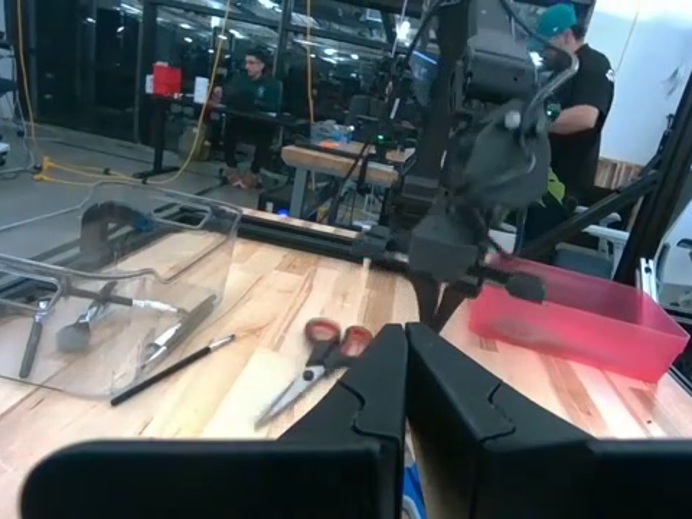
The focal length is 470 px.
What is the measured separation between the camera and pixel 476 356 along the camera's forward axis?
56.1 centimetres

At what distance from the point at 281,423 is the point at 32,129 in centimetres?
528.7

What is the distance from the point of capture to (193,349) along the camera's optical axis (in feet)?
1.55

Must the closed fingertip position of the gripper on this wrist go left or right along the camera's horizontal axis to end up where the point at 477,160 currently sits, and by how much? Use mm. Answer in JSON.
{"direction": "right", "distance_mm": 83}

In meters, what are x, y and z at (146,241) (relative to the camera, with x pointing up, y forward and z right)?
(0.027, 0.708, -0.296)

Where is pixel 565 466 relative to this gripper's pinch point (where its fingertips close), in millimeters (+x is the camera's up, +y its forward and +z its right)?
(3, -71, 3)

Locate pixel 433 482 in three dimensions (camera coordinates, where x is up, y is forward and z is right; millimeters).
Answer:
(-38, 79, 15)

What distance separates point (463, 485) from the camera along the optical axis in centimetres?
6.3

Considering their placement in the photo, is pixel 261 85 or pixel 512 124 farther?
pixel 261 85

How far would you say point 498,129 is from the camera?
1.138ft

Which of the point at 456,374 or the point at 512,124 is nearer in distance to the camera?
the point at 456,374

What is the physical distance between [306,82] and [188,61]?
1087 millimetres

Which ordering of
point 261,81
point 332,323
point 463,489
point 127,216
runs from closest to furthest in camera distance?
point 463,489 < point 332,323 < point 127,216 < point 261,81

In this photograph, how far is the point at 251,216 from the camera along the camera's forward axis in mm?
904

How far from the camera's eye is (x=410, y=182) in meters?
0.71

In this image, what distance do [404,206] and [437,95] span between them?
171mm

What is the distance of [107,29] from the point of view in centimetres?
436.4

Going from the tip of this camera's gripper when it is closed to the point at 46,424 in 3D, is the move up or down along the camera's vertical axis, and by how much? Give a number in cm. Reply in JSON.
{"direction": "down", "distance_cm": 9.9}

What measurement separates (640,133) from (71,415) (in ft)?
14.86

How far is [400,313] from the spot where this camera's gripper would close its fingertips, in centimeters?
54.1

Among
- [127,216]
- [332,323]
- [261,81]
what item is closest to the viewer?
[332,323]

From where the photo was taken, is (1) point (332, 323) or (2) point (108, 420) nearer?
(2) point (108, 420)

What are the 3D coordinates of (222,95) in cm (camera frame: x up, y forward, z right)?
(147.1, 425.4, -110.1)

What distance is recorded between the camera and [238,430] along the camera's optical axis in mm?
369

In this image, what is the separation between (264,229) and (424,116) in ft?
1.16

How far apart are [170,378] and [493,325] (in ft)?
1.31

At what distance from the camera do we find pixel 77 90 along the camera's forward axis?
178.13 inches
